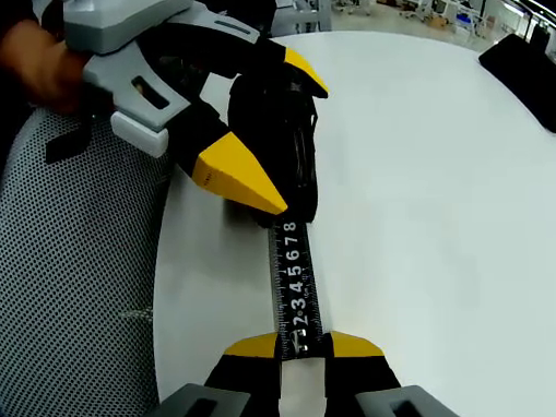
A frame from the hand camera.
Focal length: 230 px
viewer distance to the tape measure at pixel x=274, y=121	5 inches
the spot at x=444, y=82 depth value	9 inches
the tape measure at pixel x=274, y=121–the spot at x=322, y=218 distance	3 inches
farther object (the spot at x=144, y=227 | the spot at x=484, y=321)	the spot at x=144, y=227
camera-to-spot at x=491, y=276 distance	4 inches
